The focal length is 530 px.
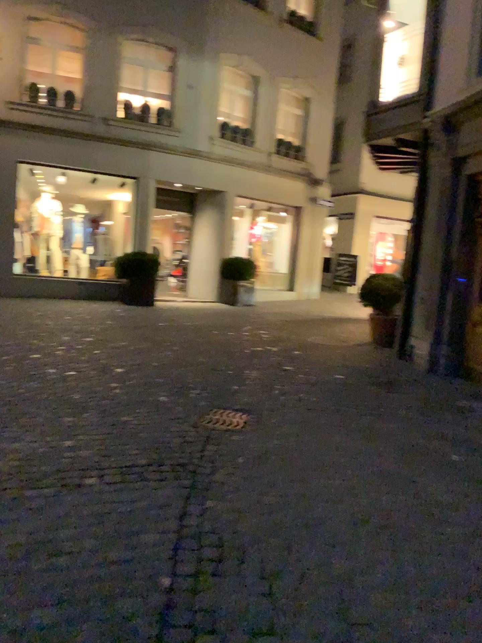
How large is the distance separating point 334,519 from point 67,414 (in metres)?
2.20

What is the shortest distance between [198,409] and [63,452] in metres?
1.44

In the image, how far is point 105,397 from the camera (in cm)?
459

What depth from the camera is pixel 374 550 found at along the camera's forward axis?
248cm

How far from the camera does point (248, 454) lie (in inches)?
142

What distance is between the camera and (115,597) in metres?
2.03

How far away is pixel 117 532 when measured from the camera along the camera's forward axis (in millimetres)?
2477

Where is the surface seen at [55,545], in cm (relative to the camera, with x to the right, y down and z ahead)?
(-80, 100, 231)

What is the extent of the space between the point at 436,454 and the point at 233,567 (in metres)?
2.05

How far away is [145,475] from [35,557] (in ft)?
3.22

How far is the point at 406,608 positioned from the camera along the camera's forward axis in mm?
2072

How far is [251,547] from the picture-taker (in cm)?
244

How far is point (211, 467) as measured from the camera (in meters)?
3.35

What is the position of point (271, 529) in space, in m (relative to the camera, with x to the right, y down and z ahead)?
(0.15, 1.06, 2.61)

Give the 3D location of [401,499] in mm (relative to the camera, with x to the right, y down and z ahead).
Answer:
(917, 1051, 3023)

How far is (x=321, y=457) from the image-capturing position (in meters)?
3.62
